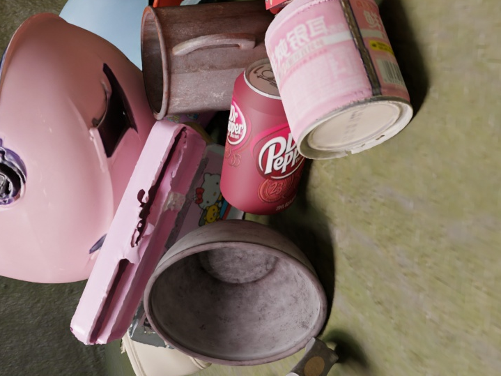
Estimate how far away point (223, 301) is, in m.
0.498
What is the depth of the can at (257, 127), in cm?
49.2
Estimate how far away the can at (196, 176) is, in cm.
70.1
